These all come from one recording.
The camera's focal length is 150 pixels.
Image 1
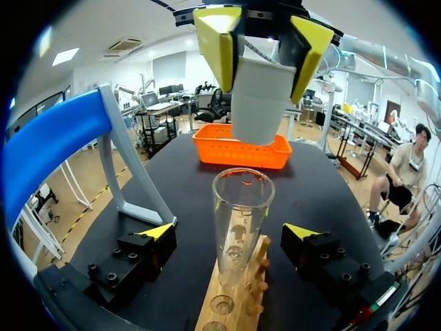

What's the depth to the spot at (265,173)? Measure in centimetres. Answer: 41.7
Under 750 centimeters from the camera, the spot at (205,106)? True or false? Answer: true
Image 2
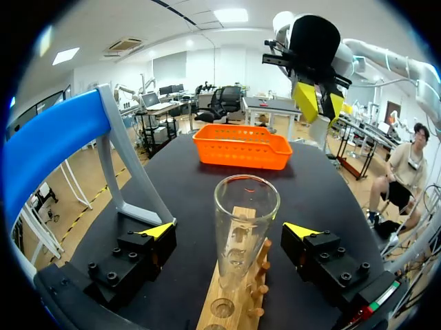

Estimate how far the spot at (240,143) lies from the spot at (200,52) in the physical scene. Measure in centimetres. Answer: 561.2
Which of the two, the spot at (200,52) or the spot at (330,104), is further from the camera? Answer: spot at (200,52)
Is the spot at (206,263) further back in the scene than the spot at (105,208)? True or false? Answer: false
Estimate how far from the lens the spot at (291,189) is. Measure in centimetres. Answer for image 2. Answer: 35.8
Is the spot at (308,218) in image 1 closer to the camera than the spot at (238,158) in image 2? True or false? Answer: true
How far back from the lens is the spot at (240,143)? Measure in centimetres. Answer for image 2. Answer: 38.6
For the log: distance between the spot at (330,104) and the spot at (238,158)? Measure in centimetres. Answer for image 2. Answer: 31.9
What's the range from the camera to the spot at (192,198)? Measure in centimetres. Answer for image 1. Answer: 33.1
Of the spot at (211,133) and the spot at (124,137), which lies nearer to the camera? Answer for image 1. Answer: spot at (124,137)
